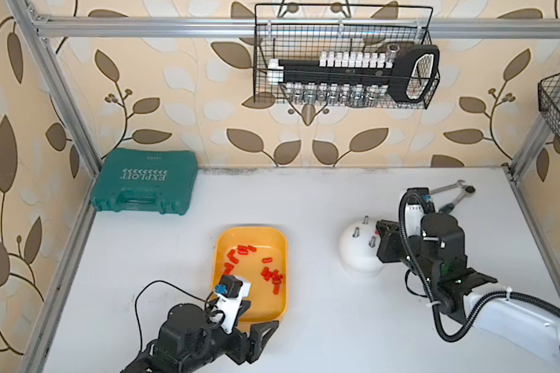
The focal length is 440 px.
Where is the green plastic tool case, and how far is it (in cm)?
(165, 182), 114.0 cm
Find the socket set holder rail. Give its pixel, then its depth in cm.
(406, 72), 85.3 cm
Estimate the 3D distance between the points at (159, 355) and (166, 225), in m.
0.506
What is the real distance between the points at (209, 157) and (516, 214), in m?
0.828
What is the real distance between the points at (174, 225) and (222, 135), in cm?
27.5
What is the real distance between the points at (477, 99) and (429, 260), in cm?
59.0
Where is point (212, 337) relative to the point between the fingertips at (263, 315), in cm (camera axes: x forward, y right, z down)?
-10.4, -7.9, 1.2
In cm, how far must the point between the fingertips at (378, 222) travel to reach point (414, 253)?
14.5
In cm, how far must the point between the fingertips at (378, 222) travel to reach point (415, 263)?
16.4
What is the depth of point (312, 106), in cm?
111.2
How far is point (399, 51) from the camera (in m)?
0.809
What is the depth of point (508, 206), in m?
1.149
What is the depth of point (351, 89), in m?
0.893
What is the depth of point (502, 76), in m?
1.043
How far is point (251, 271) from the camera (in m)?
1.023
